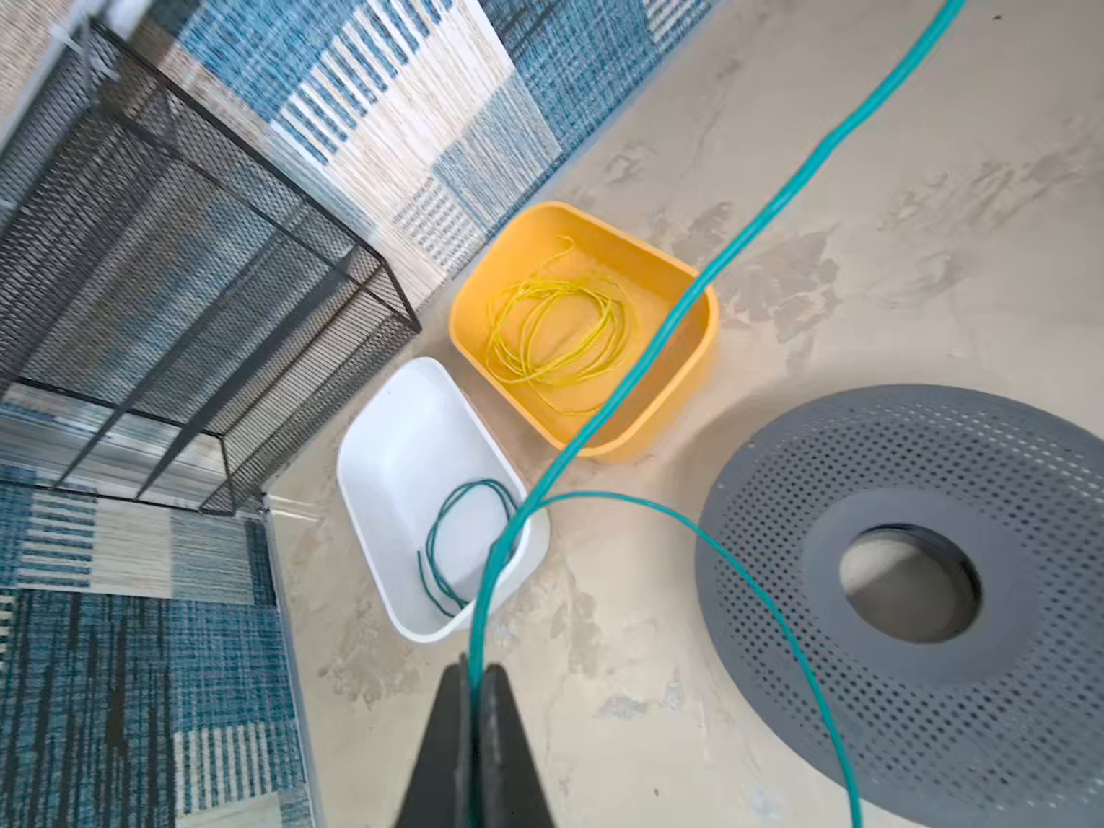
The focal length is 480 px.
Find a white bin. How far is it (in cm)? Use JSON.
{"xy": [418, 446], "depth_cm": 55.6}
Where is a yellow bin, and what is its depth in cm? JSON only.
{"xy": [610, 254], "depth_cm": 45.2}
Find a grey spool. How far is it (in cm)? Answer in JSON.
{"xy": [1024, 731], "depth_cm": 20.9}
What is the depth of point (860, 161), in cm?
38.5
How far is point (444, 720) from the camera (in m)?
0.077
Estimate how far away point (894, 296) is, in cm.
34.4
